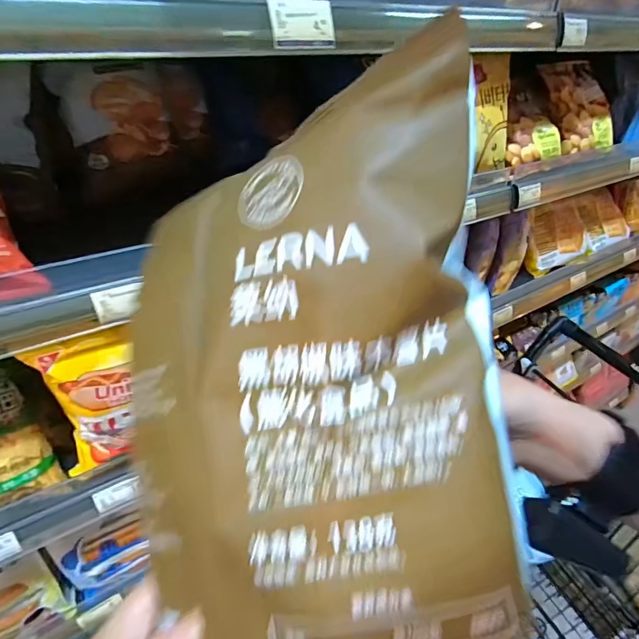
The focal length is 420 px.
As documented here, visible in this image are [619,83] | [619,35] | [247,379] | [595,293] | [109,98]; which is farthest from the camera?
[595,293]

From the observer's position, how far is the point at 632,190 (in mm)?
1087

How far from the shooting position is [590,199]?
111.0cm

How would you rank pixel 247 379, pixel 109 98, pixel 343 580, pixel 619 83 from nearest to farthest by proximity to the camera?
pixel 343 580
pixel 247 379
pixel 109 98
pixel 619 83

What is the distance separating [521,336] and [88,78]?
3.463 feet

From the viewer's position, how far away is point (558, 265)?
1003 mm

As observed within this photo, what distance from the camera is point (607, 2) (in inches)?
23.08

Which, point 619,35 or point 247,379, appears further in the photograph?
point 619,35

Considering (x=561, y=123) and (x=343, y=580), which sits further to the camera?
(x=561, y=123)

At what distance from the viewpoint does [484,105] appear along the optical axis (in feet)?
1.974

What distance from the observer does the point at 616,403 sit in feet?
5.622

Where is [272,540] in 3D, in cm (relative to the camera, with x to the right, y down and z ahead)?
(-1.3, 6.6, 13.2)

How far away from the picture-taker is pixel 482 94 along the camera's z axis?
599 mm

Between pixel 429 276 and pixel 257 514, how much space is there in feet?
0.299

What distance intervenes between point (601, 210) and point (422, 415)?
1269 mm

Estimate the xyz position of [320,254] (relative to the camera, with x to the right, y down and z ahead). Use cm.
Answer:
(0.1, -2.1, 13.5)

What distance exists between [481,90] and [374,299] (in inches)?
24.16

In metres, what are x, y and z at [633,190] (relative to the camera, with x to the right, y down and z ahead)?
(0.869, -0.357, 1.086)

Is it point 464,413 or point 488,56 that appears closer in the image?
point 464,413

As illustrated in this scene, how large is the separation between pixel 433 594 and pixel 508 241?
2.863 ft

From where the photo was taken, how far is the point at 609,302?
1.274 metres

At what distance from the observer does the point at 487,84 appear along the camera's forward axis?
1.946ft

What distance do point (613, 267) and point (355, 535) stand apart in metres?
1.314
